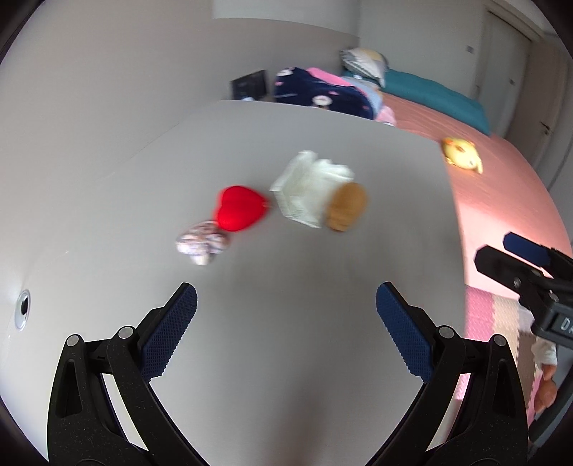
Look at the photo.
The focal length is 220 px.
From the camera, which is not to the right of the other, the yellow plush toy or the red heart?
The red heart.

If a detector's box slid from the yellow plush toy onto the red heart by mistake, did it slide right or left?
Left.

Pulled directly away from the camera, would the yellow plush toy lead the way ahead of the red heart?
Yes.

